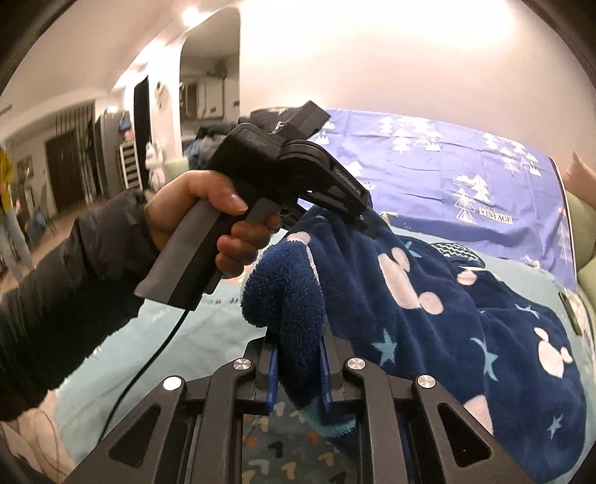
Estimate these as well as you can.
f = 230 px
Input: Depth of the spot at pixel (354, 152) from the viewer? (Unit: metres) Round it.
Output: The spot at pixel (354, 152) sits about 1.03 m away.
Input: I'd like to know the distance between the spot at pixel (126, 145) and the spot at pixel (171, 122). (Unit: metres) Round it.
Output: About 1.47 m, straight-line.
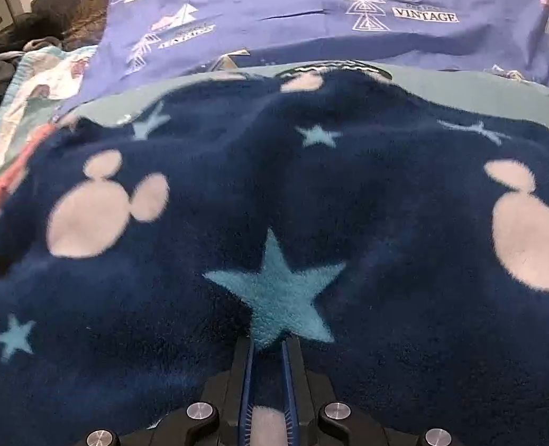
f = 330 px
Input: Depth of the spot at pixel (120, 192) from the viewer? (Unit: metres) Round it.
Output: The spot at pixel (120, 192) sits about 0.17 m away.
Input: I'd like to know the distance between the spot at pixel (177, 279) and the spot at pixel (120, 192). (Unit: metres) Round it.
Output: About 0.08 m, straight-line.
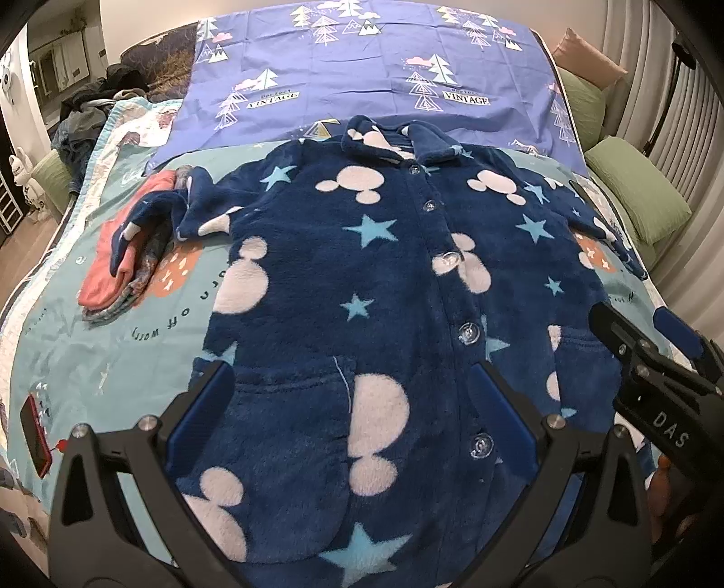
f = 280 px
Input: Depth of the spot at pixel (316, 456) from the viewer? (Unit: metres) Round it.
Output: The spot at pixel (316, 456) sits about 0.15 m away.
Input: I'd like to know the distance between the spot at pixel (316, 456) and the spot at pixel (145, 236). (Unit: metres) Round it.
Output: About 0.39 m, straight-line.
